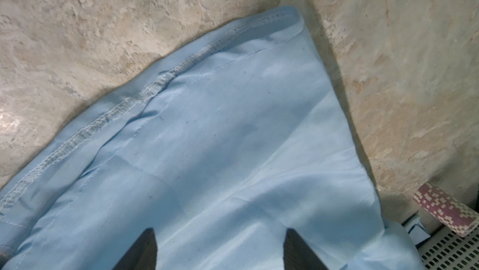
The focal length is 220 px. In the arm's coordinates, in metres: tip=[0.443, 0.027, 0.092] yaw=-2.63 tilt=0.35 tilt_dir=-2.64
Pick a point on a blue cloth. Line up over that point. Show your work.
Blue cloth: pixel (214, 154)
Where the gripper would land: (179, 138)
Error right in the image ≈ 0.024 m
Error up in the image ≈ -0.015 m
Image right, in the arm's axes = (cos(yaw), sin(yaw)) = (cos(-2.63), sin(-2.63)) = (-0.872, -0.490)
Image up, in the arm's axes = (-sin(yaw), cos(yaw)) = (0.490, -0.872)
Move = error right × image right + error up × image up = 0.024 × (-0.872, -0.490) + (-0.015) × (0.490, -0.872) = (-0.028, 0.001) m
Target = tip + move = (0.443, 0.027) + (-0.028, 0.001) = (0.415, 0.028) m
Distance to move = √((-0.028)² + 0.001²) = 0.028 m
Already lined up (within 0.02 m)? 0.028 ≥ 0.02, so no
